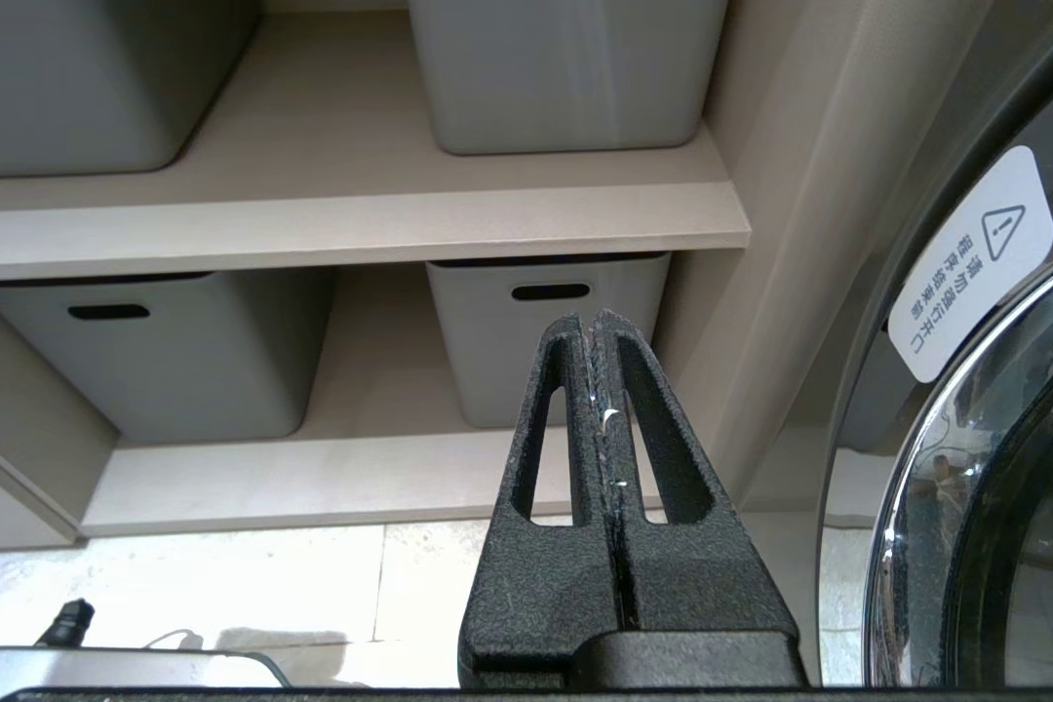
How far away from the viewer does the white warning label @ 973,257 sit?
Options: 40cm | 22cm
22cm

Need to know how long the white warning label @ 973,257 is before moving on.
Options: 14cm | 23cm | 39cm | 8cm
8cm

